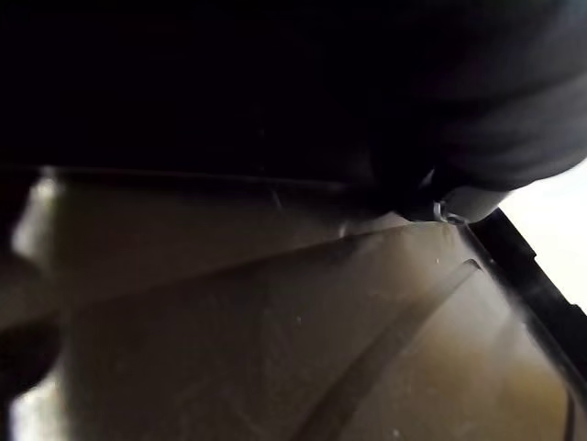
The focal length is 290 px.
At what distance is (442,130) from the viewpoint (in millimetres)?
76

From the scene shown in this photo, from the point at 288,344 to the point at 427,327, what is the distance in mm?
66

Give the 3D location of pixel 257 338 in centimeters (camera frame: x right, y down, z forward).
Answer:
(-1.0, 2.4, 6.6)

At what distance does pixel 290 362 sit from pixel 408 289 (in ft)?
0.205

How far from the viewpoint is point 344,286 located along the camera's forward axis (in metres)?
0.092

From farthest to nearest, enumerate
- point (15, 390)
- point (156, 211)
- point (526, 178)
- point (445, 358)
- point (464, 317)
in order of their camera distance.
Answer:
1. point (464, 317)
2. point (445, 358)
3. point (526, 178)
4. point (156, 211)
5. point (15, 390)

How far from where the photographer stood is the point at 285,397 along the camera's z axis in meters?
0.065

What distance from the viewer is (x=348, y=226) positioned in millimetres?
102

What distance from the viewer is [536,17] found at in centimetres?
5.2

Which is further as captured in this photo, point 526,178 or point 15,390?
point 526,178

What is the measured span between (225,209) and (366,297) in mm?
54

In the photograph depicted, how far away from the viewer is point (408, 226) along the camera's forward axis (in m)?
0.129

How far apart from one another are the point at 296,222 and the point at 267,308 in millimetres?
28

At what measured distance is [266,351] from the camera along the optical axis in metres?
0.066

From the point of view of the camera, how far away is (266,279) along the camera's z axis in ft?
0.243

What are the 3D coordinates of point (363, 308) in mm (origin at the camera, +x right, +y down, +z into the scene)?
(21, 23, 93)

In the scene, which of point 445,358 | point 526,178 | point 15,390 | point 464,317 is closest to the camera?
point 15,390

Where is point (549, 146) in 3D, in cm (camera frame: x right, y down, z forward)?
(6.6, -2.4, 7.6)

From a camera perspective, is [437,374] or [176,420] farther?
[437,374]

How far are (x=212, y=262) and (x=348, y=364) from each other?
0.154 feet

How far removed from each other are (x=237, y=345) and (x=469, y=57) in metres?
0.079

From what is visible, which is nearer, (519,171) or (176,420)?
(176,420)

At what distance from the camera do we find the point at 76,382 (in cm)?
4.5
